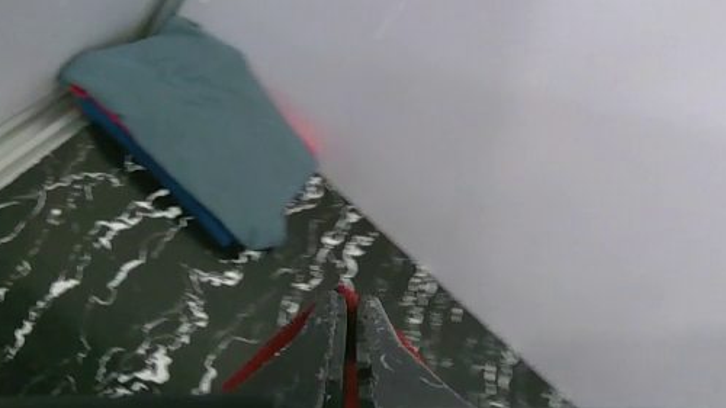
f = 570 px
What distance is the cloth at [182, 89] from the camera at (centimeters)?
about 72.1 centimeters

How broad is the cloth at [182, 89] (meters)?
about 0.286 meters

